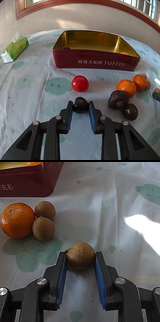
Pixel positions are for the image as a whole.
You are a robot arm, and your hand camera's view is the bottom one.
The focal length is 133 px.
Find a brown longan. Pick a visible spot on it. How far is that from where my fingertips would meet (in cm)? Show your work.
Where the fingertips would meet: pixel (81, 259), depth ≈ 12.9 cm
Brown longan: pixel (81, 255), depth ≈ 10.8 cm
Forward = object depth − fingertip depth = 10.8 − 12.9 = -2.1 cm
Right of the fingertips ≈ 0.0 cm
Down from the fingertips ≈ -0.9 cm
Distance = √(forward² + right² + down²) = √((-2.1)² + 0.0² + (-0.9)²) = 2.3 cm
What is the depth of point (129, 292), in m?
0.06
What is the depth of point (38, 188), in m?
0.17
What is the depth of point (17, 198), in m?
0.18
